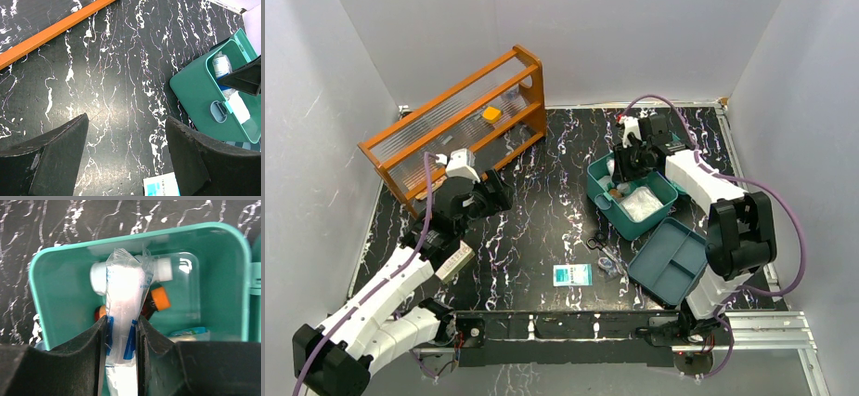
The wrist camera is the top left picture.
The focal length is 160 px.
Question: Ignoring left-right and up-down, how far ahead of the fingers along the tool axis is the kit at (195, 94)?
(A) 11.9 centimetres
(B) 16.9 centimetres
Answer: B

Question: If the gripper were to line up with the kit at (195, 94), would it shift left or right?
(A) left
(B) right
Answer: B

